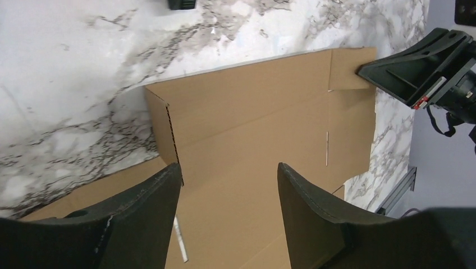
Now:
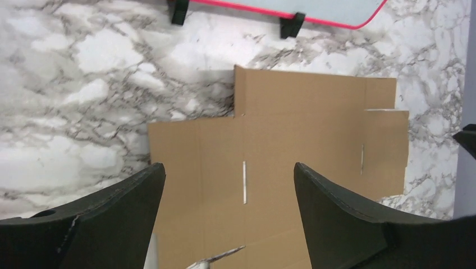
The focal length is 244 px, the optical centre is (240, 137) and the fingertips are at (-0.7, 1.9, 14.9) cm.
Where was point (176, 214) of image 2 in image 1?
out of view
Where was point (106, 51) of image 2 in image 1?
out of view
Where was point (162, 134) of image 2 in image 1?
out of view
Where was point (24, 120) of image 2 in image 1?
out of view
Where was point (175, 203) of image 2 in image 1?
out of view
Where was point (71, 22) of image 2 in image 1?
out of view
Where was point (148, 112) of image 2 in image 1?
out of view
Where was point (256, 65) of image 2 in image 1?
[134, 73]
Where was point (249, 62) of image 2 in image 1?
[118, 70]
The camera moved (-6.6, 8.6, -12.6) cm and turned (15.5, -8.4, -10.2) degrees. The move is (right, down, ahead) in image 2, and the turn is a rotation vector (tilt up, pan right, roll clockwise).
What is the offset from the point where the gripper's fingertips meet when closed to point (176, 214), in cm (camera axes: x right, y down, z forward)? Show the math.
In image 1: out of view, so can't triangulate
Estimated depth ~ 28.5 cm
Right of the camera = (x - centre x) * depth / focal length = (176 - 240) * 28.5 / 244 = -7.5 cm
Down from the camera = (y - centre y) * depth / focal length = (214 - 137) * 28.5 / 244 = 9.0 cm
From the fingertips = (right, down, depth) - fingertips = (-7.5, 9.0, 28.5) - (-0.7, 1.9, 14.9) = (-6.8, 7.1, 13.6) cm
Between the fingers? no
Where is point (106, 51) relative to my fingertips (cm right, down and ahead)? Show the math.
In image 1: out of view, so can't triangulate
Estimated depth ~ 23.5 cm
Right of the camera = (x - centre x) * depth / focal length = (106 - 240) * 23.5 / 244 = -12.9 cm
Down from the camera = (y - centre y) * depth / focal length = (51 - 137) * 23.5 / 244 = -8.3 cm
From the fingertips = (right, down, depth) - fingertips = (-12.9, -8.3, 23.5) - (-0.7, 1.9, 14.9) = (-12.2, -10.2, 8.6) cm
Between the fingers? no
